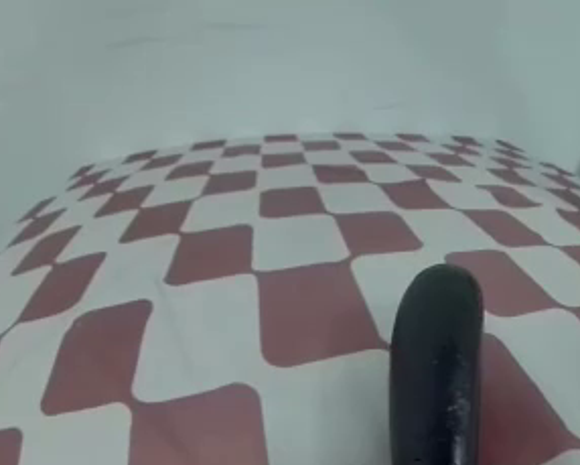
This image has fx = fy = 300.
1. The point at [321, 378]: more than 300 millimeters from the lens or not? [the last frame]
No
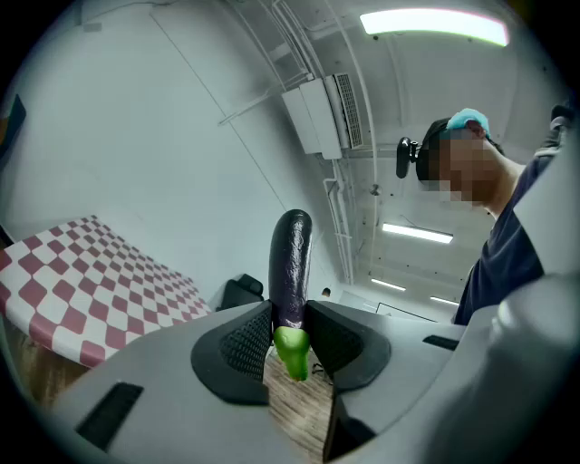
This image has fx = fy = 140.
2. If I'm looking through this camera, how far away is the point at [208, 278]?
1243 millimeters
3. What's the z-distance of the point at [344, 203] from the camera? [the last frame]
2234 millimeters
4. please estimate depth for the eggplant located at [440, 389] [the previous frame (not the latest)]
78 millimeters
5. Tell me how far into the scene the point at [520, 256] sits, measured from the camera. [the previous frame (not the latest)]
210 millimeters
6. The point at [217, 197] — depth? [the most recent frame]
1190 millimeters
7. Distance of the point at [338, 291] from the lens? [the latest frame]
5062 millimeters
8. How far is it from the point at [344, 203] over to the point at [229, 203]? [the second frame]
1840 millimeters
